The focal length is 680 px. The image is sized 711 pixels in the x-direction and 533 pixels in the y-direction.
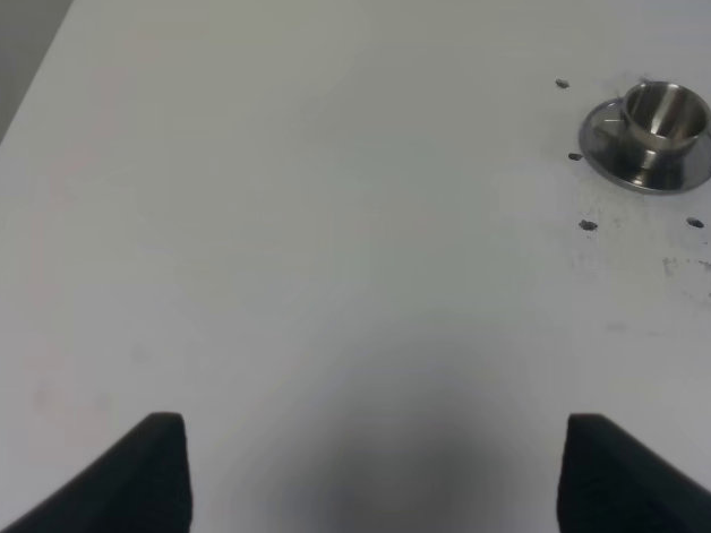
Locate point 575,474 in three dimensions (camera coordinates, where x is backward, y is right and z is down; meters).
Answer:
(-0.115, 0.037, 0.035)

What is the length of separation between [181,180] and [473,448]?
10.46 inches

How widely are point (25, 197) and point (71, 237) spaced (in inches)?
2.02

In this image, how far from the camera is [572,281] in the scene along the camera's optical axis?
0.436 meters

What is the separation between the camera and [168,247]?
0.448 metres

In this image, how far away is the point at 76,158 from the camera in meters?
0.491

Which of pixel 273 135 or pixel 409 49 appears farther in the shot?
pixel 409 49

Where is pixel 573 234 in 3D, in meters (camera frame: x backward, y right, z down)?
(-0.457, 0.145, -0.021)

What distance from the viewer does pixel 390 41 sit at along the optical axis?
0.567 m

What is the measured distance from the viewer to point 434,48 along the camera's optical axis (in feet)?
1.843

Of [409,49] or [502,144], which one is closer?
[502,144]

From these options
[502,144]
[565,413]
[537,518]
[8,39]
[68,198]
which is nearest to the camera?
[537,518]

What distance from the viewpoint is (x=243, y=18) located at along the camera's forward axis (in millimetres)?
581

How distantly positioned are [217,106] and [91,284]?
0.560 feet

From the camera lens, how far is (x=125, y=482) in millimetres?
94

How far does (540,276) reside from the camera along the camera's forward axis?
43.8 centimetres

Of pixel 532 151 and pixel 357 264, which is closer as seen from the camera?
pixel 357 264

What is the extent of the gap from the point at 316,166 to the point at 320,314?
0.121 meters

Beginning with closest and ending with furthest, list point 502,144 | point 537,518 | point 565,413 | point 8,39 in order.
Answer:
1. point 537,518
2. point 565,413
3. point 502,144
4. point 8,39

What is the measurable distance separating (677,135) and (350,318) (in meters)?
0.260

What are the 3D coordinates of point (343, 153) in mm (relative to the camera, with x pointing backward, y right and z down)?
(-496, -9, -82)

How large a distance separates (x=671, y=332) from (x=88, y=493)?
395mm

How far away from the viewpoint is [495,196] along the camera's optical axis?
0.475m
